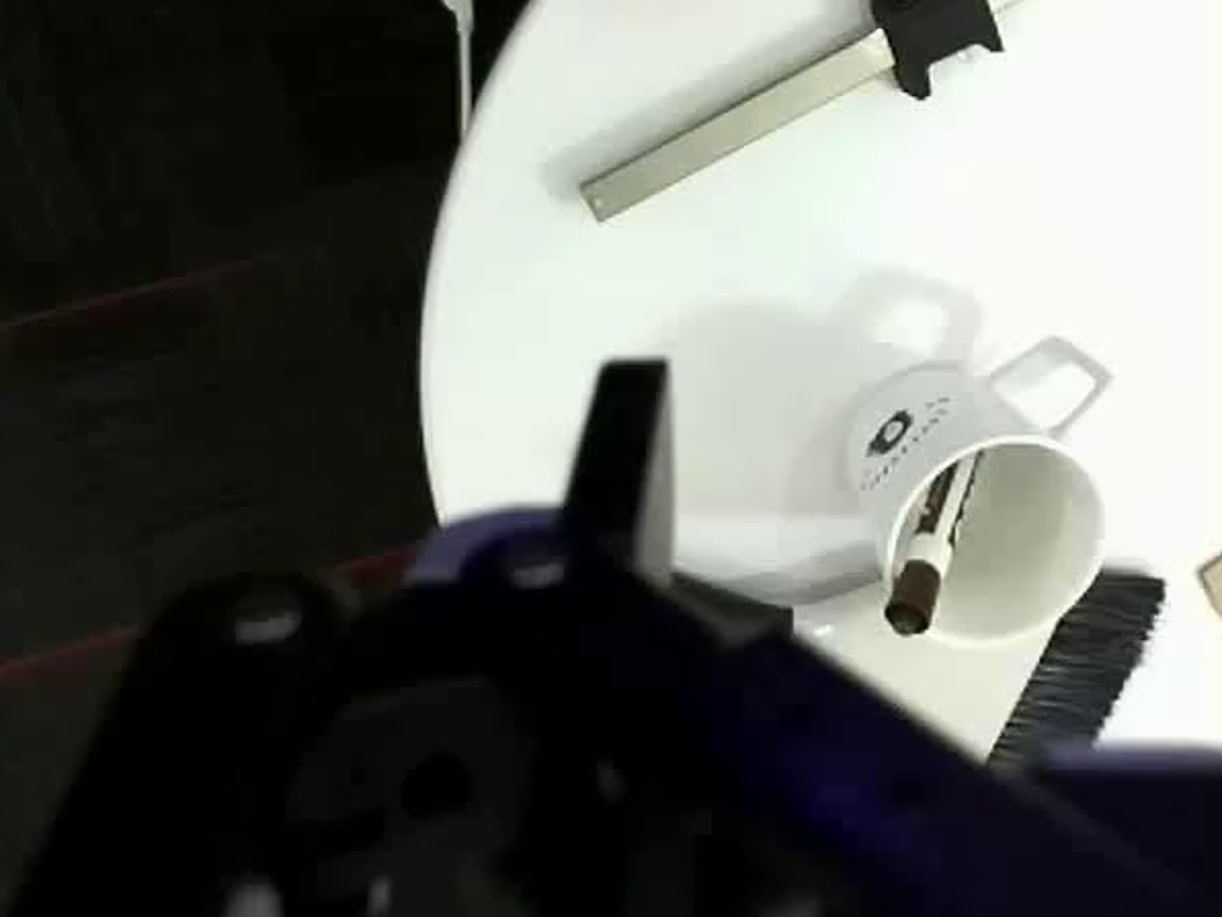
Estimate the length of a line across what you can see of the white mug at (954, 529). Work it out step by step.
Actual size ≈ 11.2 cm
Edge pixels: (945, 641), (967, 371)
Size in the image = √((967 - 945)² + (641 - 371)²) = 271 px
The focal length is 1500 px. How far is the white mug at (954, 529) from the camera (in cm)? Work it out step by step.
Distance from the camera = focal length · actual size / size in the image = 1500 · 11.2 / 271 = 62.0 cm
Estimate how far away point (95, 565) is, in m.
1.375
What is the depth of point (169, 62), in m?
1.237
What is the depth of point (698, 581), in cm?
66.2
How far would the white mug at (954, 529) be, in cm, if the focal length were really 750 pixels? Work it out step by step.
Distance from the camera = focal length · actual size / size in the image = 750 · 11.2 / 271 = 31.0 cm
